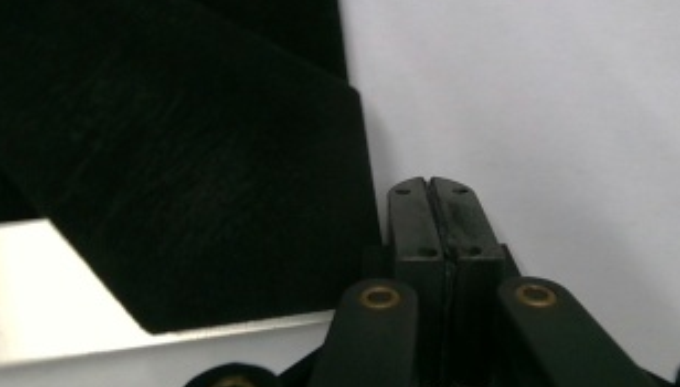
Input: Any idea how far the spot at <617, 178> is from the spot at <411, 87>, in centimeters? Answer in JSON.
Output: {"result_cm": 5.9}
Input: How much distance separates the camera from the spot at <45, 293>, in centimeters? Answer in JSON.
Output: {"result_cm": 10.8}
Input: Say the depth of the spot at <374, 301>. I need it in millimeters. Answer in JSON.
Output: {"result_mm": 69}
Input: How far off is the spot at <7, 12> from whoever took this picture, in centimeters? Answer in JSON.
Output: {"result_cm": 10.5}
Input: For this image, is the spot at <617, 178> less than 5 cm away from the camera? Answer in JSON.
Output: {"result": false}
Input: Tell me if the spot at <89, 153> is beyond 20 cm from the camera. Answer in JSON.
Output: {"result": false}
